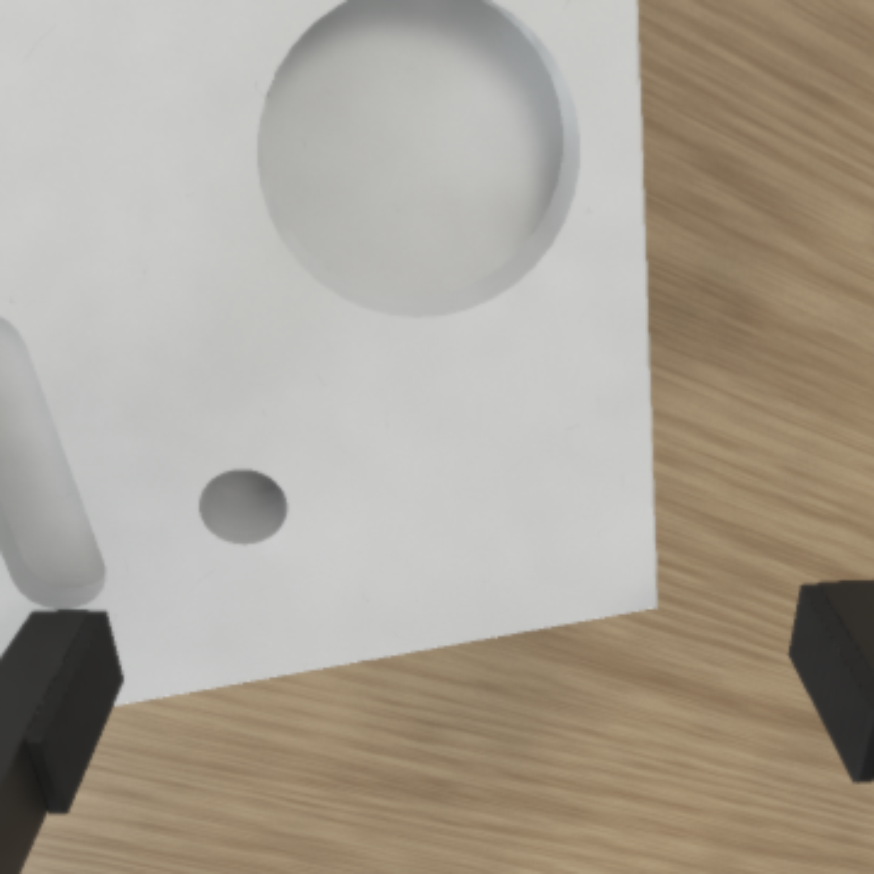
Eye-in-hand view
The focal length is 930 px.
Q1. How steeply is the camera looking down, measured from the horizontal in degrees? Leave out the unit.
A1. 63

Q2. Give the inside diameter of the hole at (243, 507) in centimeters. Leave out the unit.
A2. 1.3

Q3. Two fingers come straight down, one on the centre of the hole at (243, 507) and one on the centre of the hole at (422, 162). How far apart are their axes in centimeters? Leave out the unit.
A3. 5.8

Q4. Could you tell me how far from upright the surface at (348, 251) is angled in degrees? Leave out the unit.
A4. 90

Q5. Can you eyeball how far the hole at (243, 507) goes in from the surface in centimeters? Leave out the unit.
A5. 1.6

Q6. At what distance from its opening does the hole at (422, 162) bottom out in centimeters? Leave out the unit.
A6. 1.0

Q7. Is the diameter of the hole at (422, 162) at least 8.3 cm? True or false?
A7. False

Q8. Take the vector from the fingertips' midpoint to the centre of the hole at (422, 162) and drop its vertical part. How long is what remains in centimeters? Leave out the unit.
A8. 6.0

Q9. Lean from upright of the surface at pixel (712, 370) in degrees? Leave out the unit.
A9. 90

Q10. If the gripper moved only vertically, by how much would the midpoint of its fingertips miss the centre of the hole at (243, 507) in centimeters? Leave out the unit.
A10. 3.1

